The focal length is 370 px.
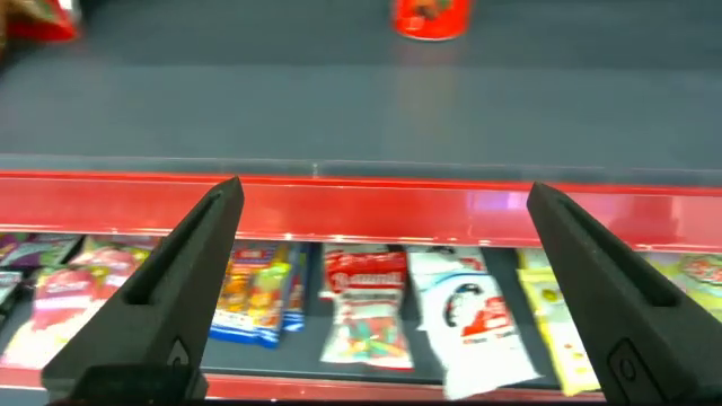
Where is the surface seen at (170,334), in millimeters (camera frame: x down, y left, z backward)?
(26, 40, -77)

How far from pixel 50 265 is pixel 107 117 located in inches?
21.83

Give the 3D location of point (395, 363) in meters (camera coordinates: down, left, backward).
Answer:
(0.214, -0.049, -0.517)

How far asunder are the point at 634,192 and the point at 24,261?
86.0 centimetres

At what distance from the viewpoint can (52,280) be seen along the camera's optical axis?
0.599 meters

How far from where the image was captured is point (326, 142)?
22.1cm

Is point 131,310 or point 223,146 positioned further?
point 223,146

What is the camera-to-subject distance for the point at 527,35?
0.323 meters

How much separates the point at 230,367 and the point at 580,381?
479mm

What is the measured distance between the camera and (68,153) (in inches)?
8.72

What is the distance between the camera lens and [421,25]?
1.029 ft

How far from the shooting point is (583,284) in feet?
0.316

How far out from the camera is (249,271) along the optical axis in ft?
1.912

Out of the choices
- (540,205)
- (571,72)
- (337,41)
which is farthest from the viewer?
(337,41)

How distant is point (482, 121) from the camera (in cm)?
23.2

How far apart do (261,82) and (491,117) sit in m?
0.167

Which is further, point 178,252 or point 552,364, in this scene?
point 552,364

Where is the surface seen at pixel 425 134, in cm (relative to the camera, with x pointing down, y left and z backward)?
(-4.6, -4.0, -22.4)

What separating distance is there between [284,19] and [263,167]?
22.2 cm

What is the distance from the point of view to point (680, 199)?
0.194 m

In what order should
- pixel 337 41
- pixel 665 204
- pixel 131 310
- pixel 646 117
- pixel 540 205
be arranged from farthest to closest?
pixel 337 41
pixel 646 117
pixel 665 204
pixel 540 205
pixel 131 310

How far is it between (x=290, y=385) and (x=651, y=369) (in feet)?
1.673
